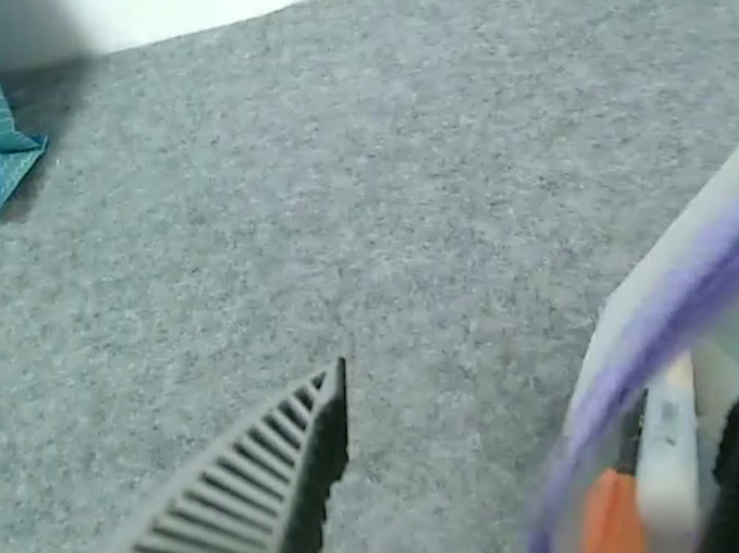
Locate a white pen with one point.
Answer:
[669, 434]

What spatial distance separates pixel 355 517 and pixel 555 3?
34.5 centimetres

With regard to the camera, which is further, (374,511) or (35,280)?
(35,280)

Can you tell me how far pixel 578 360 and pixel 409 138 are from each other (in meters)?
0.176

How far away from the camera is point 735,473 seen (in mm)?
91

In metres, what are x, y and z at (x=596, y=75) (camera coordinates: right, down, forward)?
(0.135, -0.120, 0.396)

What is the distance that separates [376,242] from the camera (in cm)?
37.0

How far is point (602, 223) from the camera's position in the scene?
1.114ft

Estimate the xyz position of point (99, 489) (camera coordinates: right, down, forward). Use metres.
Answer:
(-0.129, 0.102, 0.332)

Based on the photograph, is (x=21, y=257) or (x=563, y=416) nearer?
(x=563, y=416)

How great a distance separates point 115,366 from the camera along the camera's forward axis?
1.214 feet

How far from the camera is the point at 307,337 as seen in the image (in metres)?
0.348

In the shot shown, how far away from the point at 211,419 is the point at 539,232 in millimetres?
190

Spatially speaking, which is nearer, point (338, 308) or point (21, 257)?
point (338, 308)

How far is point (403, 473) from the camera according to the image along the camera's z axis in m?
0.297

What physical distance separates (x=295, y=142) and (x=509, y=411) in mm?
223

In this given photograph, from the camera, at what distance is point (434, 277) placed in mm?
348

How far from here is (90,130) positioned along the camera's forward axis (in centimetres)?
48.9
